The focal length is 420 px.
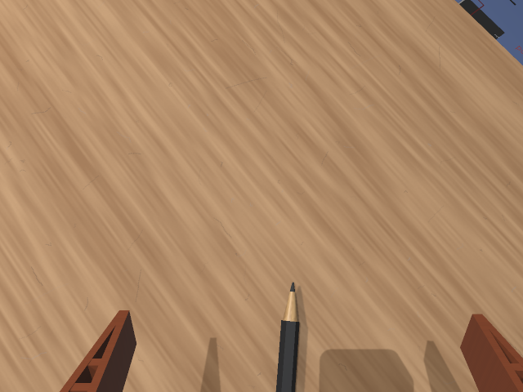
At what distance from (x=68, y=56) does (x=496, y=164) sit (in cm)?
25.8

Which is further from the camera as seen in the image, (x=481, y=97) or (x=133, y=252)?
(x=481, y=97)

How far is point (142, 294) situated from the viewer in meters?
0.219

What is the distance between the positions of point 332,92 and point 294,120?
29 mm

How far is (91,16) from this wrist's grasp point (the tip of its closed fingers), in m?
0.233

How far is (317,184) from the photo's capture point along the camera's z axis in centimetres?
23.7

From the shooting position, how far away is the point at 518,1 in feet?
4.437

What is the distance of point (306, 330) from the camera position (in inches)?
8.53

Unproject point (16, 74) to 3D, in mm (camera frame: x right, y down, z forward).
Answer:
(-143, -71, 248)

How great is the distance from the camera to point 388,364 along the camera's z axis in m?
0.214

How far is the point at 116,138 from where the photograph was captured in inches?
9.45

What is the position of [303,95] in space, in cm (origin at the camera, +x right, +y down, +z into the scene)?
(2.5, -5.9, 25.0)

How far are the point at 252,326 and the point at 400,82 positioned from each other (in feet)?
0.543

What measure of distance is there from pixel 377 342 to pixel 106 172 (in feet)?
0.558

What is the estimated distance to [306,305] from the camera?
22.0 centimetres

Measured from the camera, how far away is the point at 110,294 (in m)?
0.218

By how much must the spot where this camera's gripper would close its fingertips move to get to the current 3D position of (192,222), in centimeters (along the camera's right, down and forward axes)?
(-4.8, -2.4, 10.7)

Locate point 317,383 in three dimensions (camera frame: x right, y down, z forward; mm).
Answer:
(28, 93, 210)

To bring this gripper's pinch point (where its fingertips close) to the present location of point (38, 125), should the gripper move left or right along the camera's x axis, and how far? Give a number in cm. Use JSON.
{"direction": "left", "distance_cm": 13.8}

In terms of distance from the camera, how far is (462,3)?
1.344m

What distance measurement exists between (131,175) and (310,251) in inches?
4.19

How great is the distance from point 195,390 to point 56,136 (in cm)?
15.7

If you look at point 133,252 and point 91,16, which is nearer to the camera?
point 133,252

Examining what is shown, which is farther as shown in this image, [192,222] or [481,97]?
[481,97]
